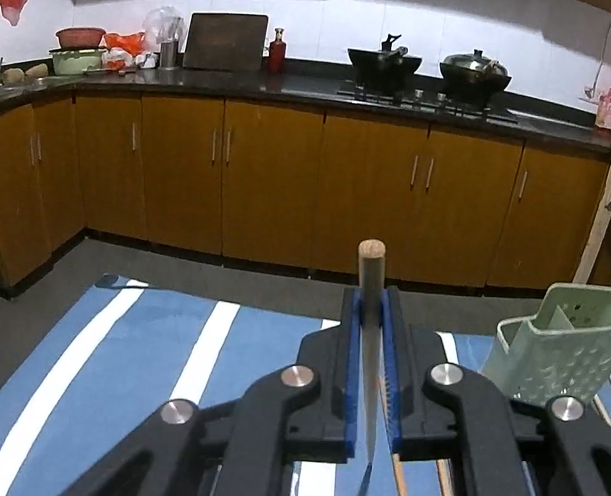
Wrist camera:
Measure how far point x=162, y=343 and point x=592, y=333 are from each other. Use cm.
approx. 42.0 centimetres
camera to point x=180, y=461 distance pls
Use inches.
approx. 2.4 inches
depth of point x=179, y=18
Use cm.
approx. 173.6 centimetres
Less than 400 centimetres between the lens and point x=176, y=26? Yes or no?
yes
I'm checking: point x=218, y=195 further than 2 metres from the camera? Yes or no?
no
